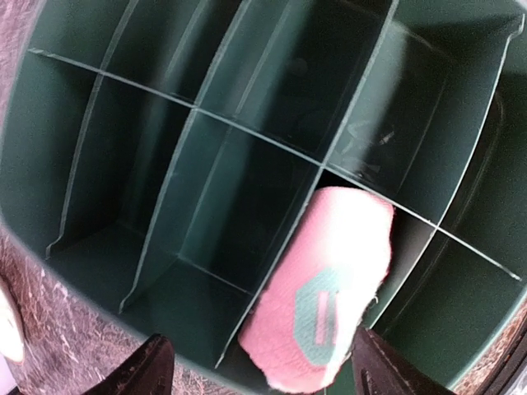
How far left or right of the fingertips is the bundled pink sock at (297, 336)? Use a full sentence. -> Measured left/right from the fingertips, the bundled pink sock at (297, 336) sits 0.6 inches to the right.
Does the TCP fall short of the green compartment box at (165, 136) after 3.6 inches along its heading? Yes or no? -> Yes
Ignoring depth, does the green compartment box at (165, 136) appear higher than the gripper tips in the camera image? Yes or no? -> Yes.
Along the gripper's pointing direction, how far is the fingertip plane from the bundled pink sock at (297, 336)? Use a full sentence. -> The approach-axis offset between the TCP and the bundled pink sock at (297, 336) is 0.6 inches.
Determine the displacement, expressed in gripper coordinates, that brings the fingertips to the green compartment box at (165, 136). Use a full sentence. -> The TCP reaches the green compartment box at (165, 136) after a tool-frame translation of 2.7 inches to the left, 2.0 inches up and 5.1 inches forward.
